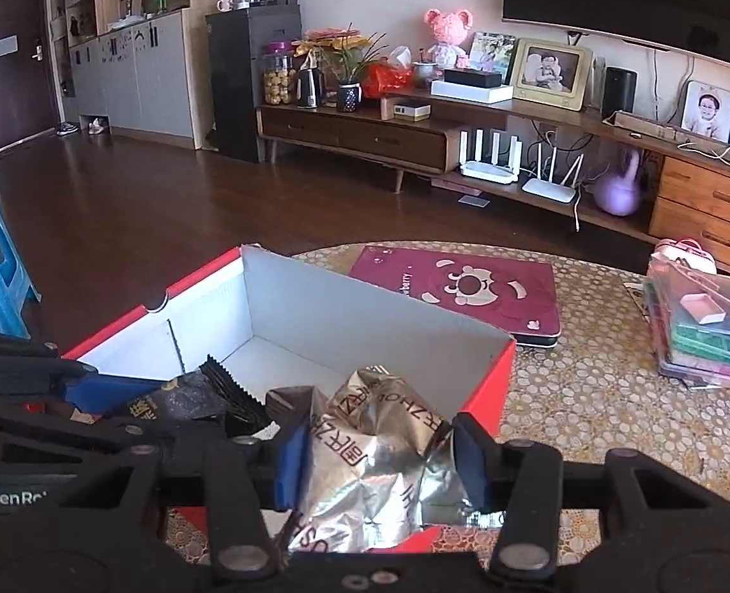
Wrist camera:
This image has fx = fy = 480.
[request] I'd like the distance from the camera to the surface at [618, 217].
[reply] 5.0 feet
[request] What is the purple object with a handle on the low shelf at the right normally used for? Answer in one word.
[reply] Exercise
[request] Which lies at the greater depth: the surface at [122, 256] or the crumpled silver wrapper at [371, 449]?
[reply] The surface at [122, 256]
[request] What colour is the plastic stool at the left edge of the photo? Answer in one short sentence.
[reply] The stool is blue.
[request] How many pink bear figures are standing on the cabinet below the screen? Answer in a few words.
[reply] One bear figure
